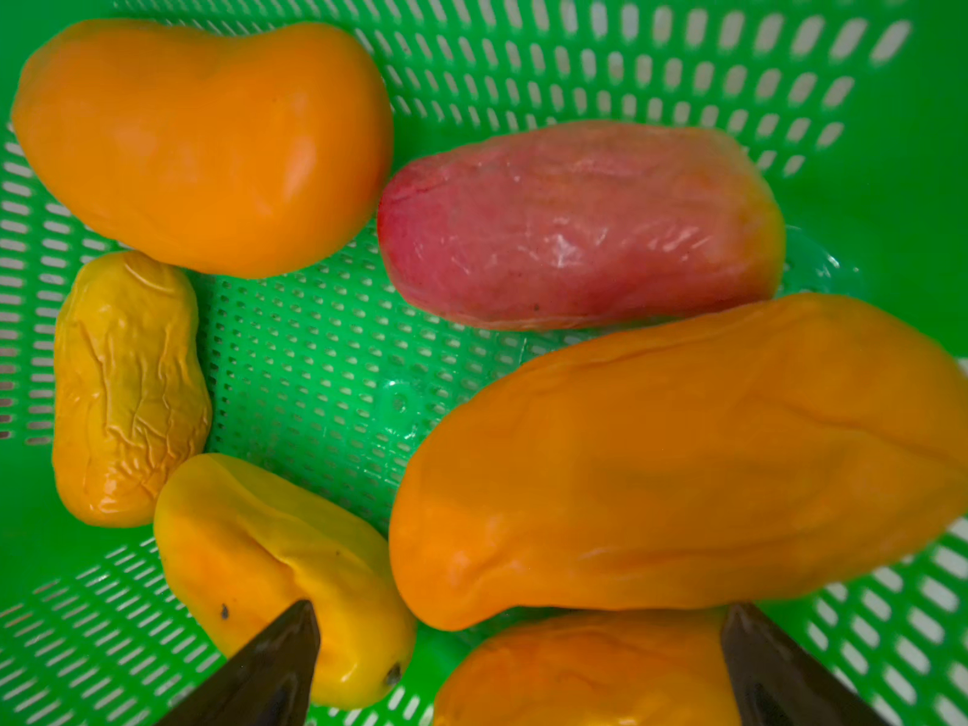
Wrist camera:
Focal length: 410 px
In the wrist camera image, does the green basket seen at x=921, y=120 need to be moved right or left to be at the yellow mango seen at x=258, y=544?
left

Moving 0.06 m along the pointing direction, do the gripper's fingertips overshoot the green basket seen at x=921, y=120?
Yes.

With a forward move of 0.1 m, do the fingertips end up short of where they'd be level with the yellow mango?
No.

